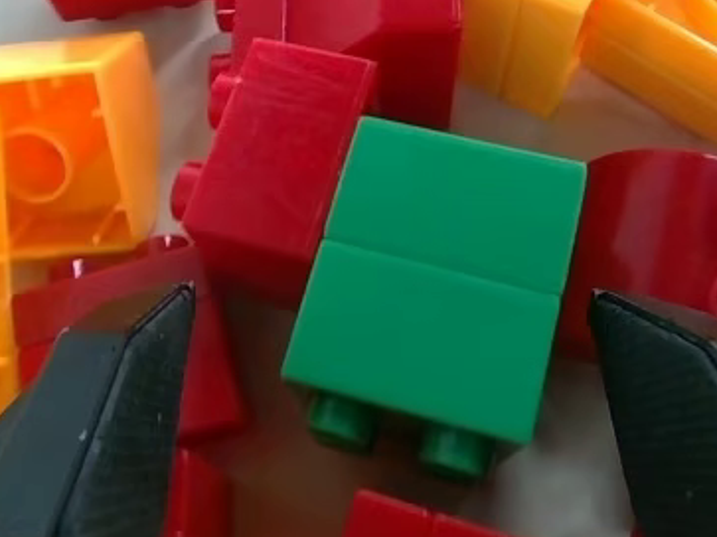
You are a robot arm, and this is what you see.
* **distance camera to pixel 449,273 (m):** 0.096
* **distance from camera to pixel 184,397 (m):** 0.108
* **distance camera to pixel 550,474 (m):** 0.112
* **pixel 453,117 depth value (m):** 0.135
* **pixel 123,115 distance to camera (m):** 0.117
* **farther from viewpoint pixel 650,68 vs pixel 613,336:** pixel 650,68
